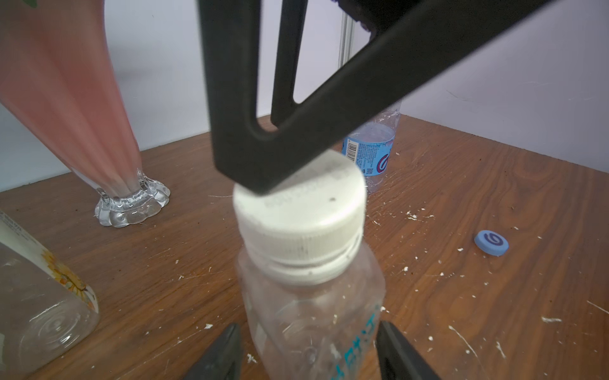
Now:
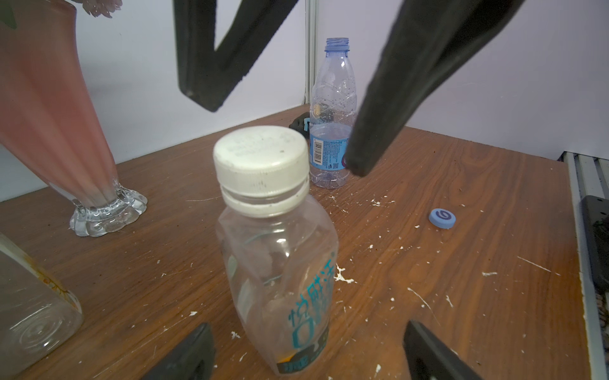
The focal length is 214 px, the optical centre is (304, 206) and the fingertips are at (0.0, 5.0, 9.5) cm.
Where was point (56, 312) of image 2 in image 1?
[74, 307]
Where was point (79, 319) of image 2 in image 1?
[95, 318]
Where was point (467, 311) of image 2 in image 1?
[523, 366]
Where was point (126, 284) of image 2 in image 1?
[143, 284]
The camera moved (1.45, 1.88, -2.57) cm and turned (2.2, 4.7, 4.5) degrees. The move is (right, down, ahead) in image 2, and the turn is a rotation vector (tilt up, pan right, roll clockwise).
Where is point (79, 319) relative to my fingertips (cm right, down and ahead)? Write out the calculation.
Match in image 1: (95, 318)
Lens distortion: small
With the camera's turn undone = (95, 318) rotated by (-2.2, -4.7, -4.5) degrees = (63, 358)
Parallax in y = 358 - 319 = 39 px
Pixels from centre = 358 - 206 = 152 px
Depth = (focal length × move down - pixels from centre × move ahead) / parallax = (214 × 1.88 - 152 × (-2.57)) / 39 = (402.32 - (-390.64)) / 39 = 792.96 / 39 = 20.3 cm
Right of the camera ≈ -21.7 cm
Down from the camera ≈ 10.1 cm
Offset = (right, down, depth) - fingertips = (-21.7, 10.1, 20.3) - (0.0, 5.0, 9.5) = (-21.7, 5.1, 10.8) cm
Between the fingers? no
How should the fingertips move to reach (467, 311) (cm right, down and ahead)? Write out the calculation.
Match in image 1: (523, 366)
Lens distortion: small
With the camera's turn undone = (523, 366) rotated by (-2.2, -4.7, -4.5) degrees = (506, 350)
Parallax in x = 506 - 467 = 39 px
Pixels from centre = 506 - 304 = 202 px
Depth = (focal length × move right - pixels from centre × move ahead) / parallax = (214 × 1.45 - 202 × (-2.57)) / 39 = (310.3 - (-519.14)) / 39 = 829.44 / 39 = 21.3 cm
Right of the camera ≈ 16.3 cm
Down from the camera ≈ 9.8 cm
Offset = (right, down, depth) - fingertips = (16.3, 9.8, 21.3) - (0.0, 5.0, 9.5) = (16.3, 4.8, 11.8) cm
Between the fingers? no
